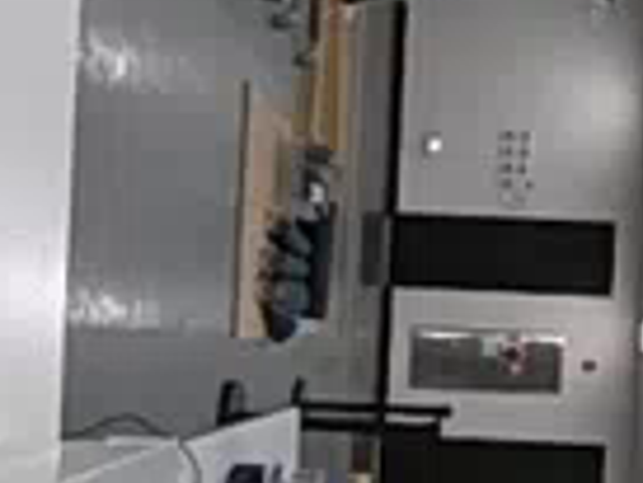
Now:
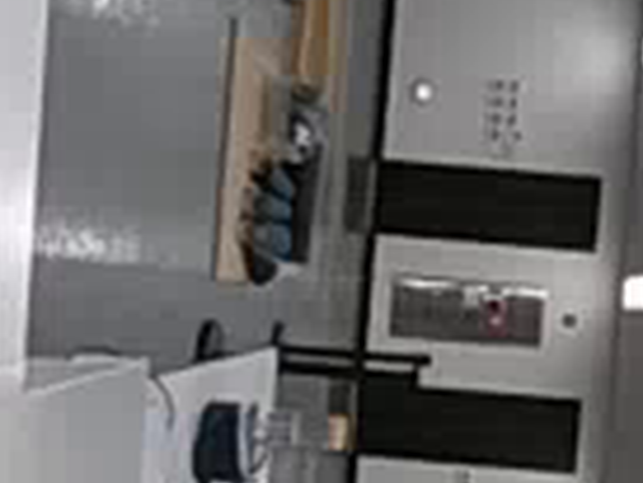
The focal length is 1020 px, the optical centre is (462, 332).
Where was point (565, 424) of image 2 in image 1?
[589, 469]
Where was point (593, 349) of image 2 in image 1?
[614, 393]
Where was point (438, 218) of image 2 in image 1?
[454, 269]
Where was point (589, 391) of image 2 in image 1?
[611, 436]
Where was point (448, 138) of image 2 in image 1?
[460, 189]
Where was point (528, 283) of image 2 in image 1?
[545, 330]
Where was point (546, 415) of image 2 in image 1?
[569, 461]
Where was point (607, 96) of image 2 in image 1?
[617, 141]
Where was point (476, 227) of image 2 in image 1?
[492, 276]
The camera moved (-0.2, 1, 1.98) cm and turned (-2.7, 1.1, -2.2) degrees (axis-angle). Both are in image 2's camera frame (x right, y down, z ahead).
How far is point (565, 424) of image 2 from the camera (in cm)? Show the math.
Same point in image 1: (589, 469)
Lens distortion: small
Without the rotation = (589, 469) rotated by (2.7, -1.1, 2.2) degrees = (564, 424)
Parallax in x = 564 − 565 = -1 px, too small to triangulate
Depth ≈ 864.2 cm
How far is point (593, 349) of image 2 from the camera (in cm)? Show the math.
Same point in image 1: (614, 393)
Lens distortion: small
Without the rotation = (614, 393) rotated by (2.7, -1.1, 2.2) degrees = (592, 350)
Parallax in x = 592 − 593 = -1 px, too small to triangulate
Depth ≈ 863.0 cm
